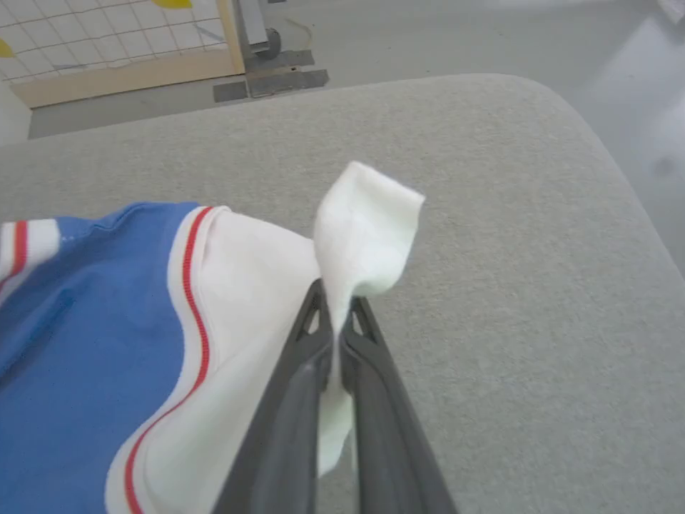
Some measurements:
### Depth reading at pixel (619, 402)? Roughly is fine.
0.21 m

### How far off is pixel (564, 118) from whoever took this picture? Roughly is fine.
0.30 m

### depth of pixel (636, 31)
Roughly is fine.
0.90 m

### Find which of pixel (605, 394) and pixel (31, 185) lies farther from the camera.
pixel (31, 185)

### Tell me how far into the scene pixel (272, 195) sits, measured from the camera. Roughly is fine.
0.25 m

